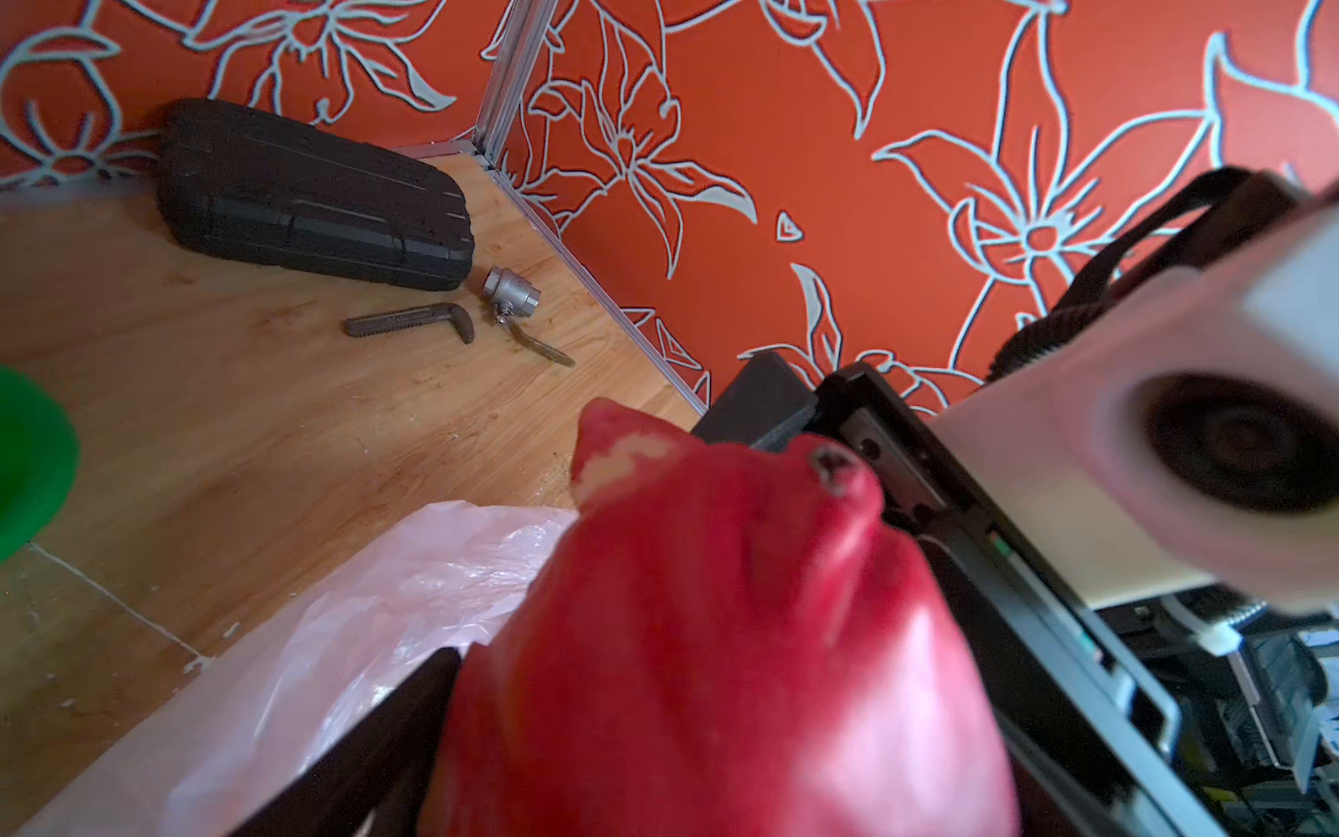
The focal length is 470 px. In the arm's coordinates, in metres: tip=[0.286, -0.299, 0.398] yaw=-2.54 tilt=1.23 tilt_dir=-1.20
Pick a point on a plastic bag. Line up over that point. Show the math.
Plastic bag: at (429, 591)
Spot straight below the gripper: (381, 784)
Error right in the picture ≈ -0.029 m, ignoring height (the point only appears right of the landing spot because of the viewpoint)
Error up in the picture ≈ 0.064 m
Picture right, in the arm's axes = (cos(yaw), sin(yaw)) = (cos(-2.54), sin(-2.54)) = (-0.824, -0.566)
Picture up, in the arm's axes = (-sin(yaw), cos(yaw)) = (0.566, -0.824)
Move = error right × picture right + error up × picture up = -0.029 × (-0.824, -0.566) + 0.064 × (0.566, -0.824) = (0.060, -0.036) m
Goal = tip + move = (0.286, -0.299) + (0.060, -0.036) = (0.346, -0.335) m
Length of the move = √(0.060² + (-0.036)²) = 0.070 m
Already lined up (within 0.02 m)? 0.070 ≥ 0.02, so no
